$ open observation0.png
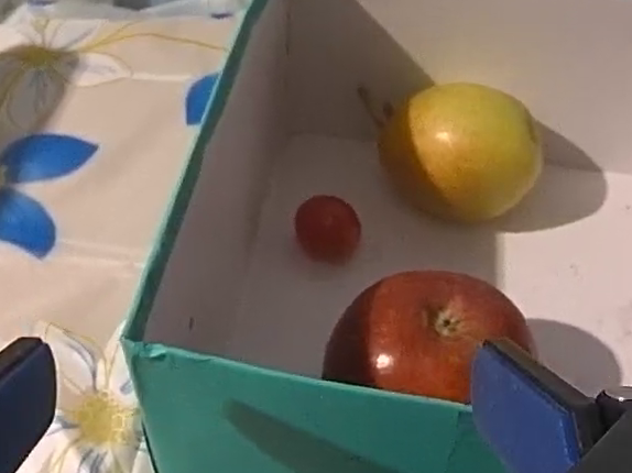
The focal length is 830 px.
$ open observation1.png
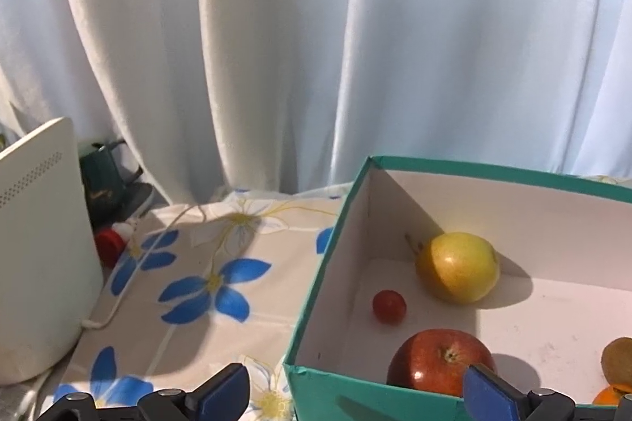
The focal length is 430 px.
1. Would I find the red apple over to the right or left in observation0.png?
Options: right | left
right
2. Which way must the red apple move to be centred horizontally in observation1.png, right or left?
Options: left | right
left
